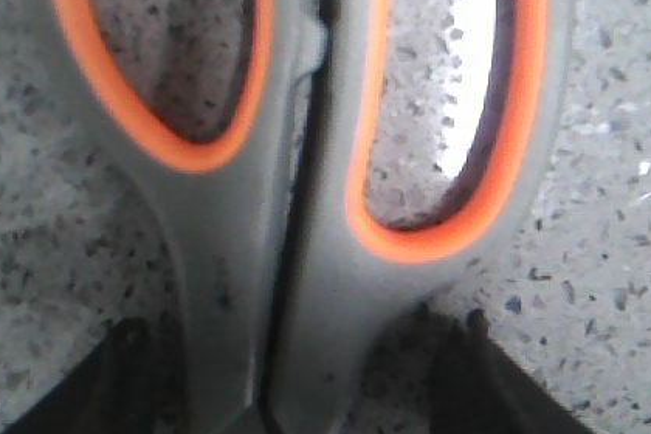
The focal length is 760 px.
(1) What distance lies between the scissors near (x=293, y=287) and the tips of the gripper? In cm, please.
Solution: It measures 1.4 cm.
